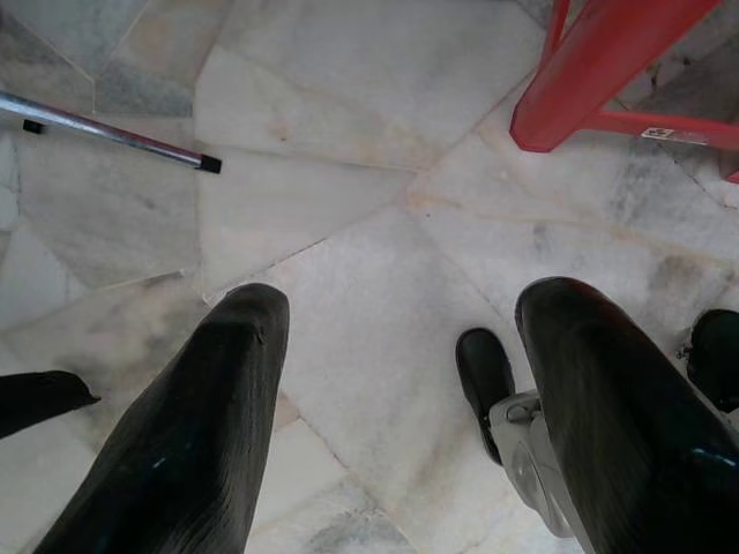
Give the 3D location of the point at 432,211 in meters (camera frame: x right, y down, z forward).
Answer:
(0.079, -0.095, 0.674)

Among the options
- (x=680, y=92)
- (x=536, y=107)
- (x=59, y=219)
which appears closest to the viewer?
(x=536, y=107)

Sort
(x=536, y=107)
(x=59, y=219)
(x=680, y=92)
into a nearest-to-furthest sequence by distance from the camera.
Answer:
(x=536, y=107)
(x=680, y=92)
(x=59, y=219)

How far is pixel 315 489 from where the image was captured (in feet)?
2.27

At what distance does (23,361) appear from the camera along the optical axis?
0.75 m

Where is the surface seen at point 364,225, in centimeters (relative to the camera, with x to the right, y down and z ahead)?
(-1.9, -7.6, 68.3)

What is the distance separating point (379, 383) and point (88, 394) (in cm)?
45.0

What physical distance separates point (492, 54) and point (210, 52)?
0.42 metres

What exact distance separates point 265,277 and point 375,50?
37.0cm

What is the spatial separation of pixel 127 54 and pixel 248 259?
375 mm

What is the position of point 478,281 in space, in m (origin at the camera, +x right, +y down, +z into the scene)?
(0.143, 0.004, 0.668)

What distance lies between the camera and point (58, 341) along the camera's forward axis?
73.8cm

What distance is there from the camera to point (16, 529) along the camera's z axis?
2.495 ft

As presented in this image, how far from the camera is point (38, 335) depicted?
2.435 feet

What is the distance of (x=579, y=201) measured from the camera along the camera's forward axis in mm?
657

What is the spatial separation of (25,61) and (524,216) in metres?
0.81

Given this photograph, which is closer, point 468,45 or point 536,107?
point 536,107

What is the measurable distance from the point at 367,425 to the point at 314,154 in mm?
403

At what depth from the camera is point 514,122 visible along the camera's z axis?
2.121 ft

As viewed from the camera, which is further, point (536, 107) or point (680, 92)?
point (680, 92)

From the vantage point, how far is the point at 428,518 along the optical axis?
67.3cm

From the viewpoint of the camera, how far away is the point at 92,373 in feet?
2.40

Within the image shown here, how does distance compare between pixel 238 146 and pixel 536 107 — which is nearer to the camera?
pixel 536 107
